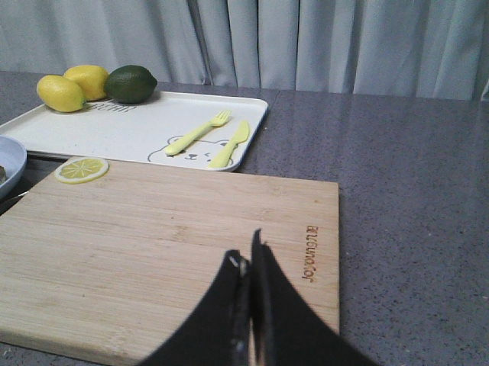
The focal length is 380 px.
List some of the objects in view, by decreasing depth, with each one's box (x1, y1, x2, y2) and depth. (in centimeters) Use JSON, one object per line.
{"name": "yellow lemon", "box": [63, 65, 109, 101], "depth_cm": 66.3}
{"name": "yellow lemon", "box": [37, 75, 86, 112], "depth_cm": 61.3}
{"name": "yellow plastic fork", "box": [164, 110, 231, 156], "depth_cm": 60.7}
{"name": "white tray", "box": [0, 92, 268, 171], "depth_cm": 58.3}
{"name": "yellow plastic knife", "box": [208, 120, 250, 168], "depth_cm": 48.5}
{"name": "lemon slice", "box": [54, 157, 109, 184], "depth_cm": 44.3}
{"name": "wooden cutting board", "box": [0, 161, 338, 365], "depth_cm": 30.9}

